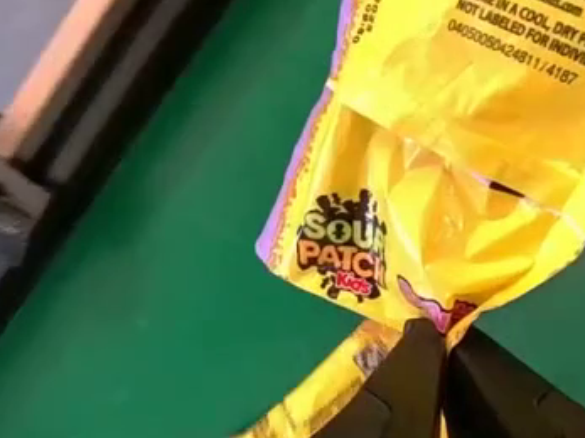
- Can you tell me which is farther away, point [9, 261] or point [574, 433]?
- That's point [9, 261].
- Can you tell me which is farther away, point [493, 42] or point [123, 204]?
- That's point [123, 204].
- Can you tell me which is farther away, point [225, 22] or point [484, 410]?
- That's point [225, 22].
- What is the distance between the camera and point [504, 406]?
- Estimated at 6.4 centimeters.
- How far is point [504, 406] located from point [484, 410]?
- approx 0.5 centimeters
